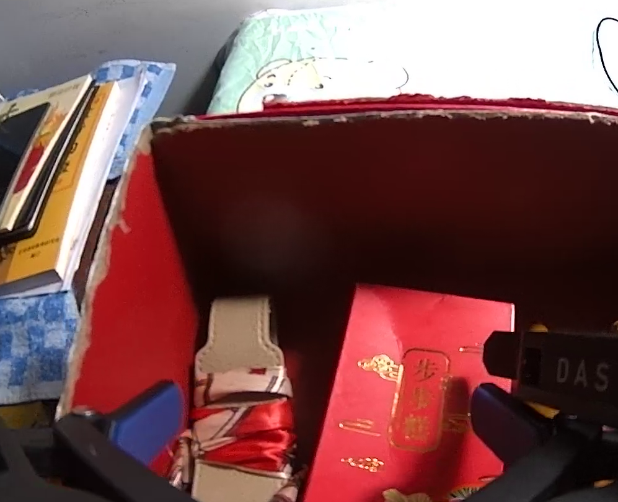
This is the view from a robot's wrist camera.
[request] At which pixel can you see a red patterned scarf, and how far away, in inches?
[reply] (243, 396), 8.2 inches
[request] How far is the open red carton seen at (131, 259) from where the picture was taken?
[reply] Roughly 6.5 inches.
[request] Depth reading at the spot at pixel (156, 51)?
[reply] Roughly 22.4 inches.
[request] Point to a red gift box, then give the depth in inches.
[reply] (416, 359), 8.1 inches
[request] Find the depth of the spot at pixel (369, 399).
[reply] Roughly 7.7 inches.
